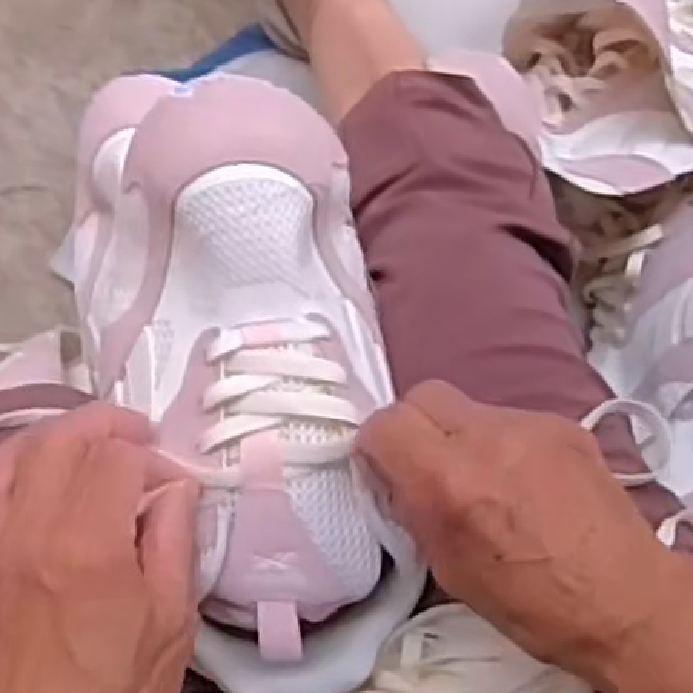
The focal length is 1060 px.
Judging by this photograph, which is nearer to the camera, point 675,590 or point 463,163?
point 675,590

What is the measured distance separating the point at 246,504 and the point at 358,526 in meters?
0.044

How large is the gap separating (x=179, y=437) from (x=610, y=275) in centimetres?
41.8

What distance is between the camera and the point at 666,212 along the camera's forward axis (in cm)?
68.1

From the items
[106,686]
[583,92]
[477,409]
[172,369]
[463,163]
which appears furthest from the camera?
[583,92]

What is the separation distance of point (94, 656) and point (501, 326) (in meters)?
0.207

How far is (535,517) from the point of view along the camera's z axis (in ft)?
1.103

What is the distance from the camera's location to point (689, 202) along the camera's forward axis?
0.673 meters

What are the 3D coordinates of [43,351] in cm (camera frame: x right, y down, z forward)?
(-17.3, 0.3, 61.1)

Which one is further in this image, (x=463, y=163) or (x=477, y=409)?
(x=463, y=163)

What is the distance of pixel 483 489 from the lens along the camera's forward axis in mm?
337

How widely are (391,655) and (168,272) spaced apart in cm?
18.5

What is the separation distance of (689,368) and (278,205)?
0.357 meters

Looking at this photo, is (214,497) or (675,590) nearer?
(675,590)

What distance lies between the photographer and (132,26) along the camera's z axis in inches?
33.19

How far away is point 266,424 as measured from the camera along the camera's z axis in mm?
397

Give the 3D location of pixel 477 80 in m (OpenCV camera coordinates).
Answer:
(0.073, -0.148, 0.600)

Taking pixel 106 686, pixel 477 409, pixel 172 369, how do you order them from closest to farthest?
pixel 106 686
pixel 477 409
pixel 172 369

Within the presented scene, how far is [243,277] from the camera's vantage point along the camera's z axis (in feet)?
1.319

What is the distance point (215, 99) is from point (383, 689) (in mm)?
247

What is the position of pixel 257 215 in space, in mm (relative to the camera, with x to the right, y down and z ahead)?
(-33, -48, 396)

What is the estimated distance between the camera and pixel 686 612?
333 mm

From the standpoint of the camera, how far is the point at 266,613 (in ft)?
1.321
